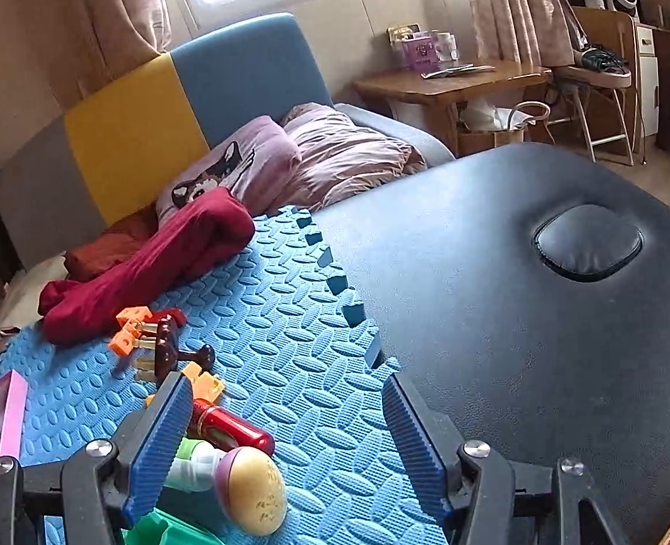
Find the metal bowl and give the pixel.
can't see any metal bowl

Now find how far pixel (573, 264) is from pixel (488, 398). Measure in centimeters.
20 centimeters

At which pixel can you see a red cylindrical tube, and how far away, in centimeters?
(231, 428), 20 centimeters

